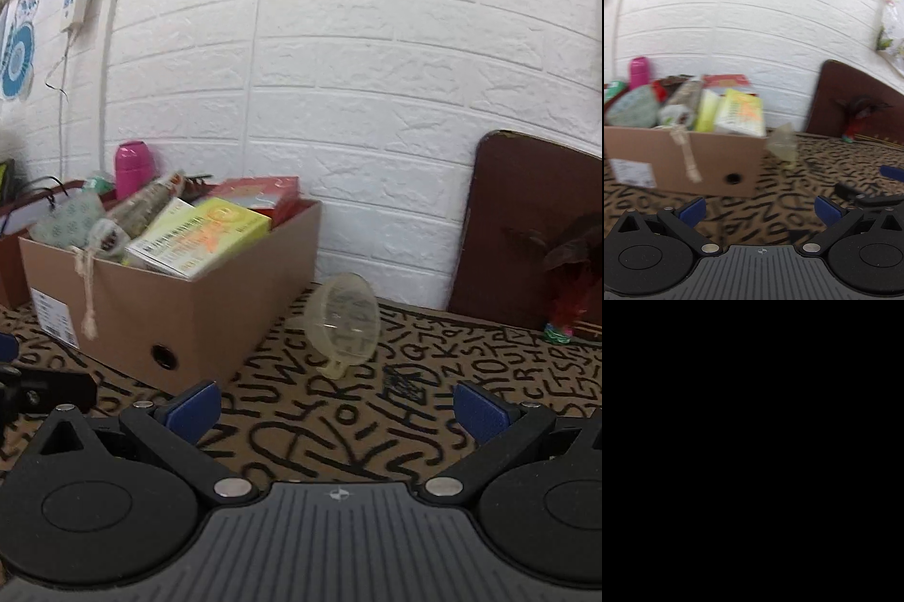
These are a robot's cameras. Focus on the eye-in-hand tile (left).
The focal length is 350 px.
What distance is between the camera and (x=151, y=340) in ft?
0.921

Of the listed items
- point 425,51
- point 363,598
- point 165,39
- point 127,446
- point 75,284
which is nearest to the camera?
point 363,598

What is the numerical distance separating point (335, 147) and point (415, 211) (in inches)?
5.47

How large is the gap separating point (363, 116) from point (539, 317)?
36.8 cm

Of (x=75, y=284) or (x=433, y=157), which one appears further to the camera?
(x=433, y=157)

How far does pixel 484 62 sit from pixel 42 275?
22.52 inches

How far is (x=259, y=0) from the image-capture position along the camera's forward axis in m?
0.388

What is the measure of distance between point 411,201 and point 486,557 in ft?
1.527

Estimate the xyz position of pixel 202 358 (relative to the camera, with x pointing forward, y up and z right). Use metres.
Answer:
(0.274, -0.045, -0.078)

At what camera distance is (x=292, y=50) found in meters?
0.413

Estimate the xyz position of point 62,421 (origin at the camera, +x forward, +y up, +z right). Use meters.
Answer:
(0.072, -0.030, -0.061)

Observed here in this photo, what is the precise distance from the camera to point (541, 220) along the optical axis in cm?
37.8

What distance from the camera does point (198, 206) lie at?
324 millimetres

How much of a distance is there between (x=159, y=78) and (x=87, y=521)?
2.119 feet

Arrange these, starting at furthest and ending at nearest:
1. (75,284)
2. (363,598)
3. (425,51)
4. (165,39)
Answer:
1. (165,39)
2. (425,51)
3. (75,284)
4. (363,598)

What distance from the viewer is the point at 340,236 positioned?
0.509 m

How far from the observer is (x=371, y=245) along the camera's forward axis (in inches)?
19.64

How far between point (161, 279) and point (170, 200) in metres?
0.131

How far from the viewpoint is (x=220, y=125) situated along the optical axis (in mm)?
498

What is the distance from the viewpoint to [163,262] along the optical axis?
249 millimetres

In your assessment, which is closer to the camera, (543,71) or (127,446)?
(127,446)

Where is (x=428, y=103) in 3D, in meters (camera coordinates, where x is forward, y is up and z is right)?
(0.388, 0.253, 0.156)
